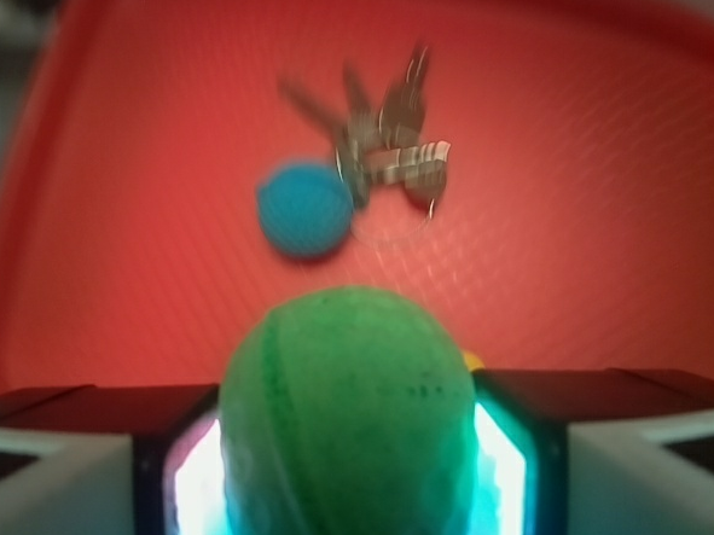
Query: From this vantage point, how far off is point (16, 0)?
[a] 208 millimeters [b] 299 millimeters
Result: a
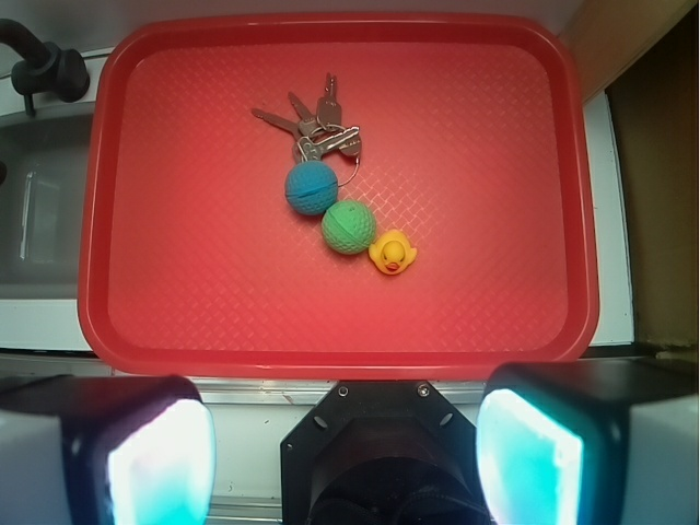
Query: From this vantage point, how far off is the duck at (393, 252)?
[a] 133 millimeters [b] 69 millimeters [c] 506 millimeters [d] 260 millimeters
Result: d
